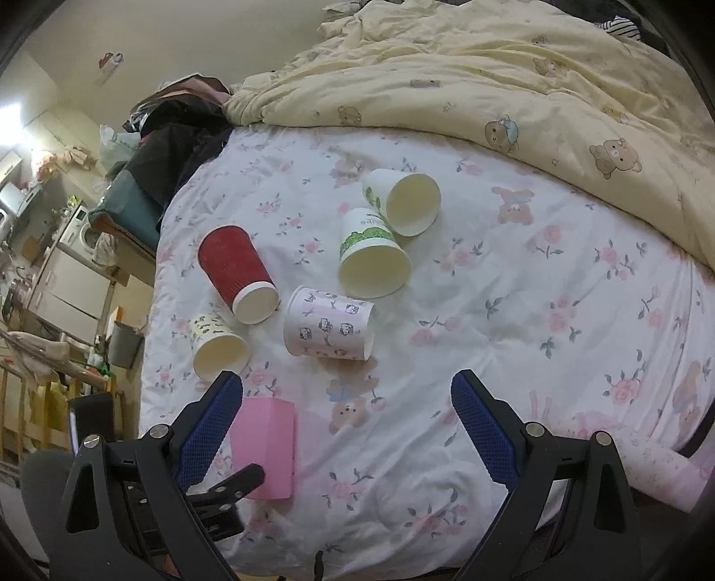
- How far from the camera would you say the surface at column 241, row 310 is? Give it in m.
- roughly 0.303 metres
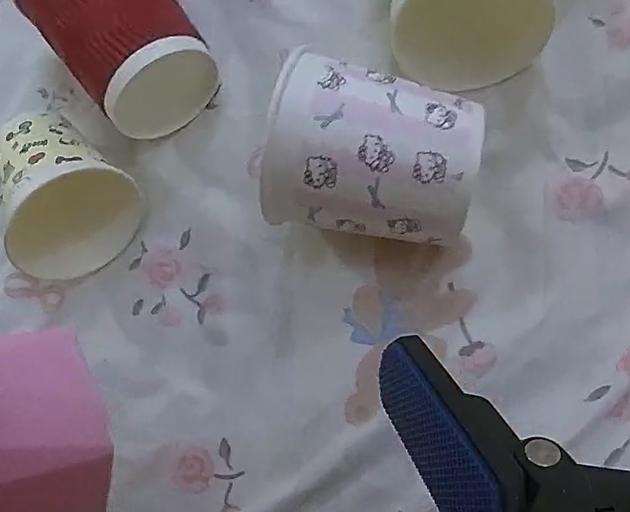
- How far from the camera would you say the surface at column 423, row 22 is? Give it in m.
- roughly 0.183 metres
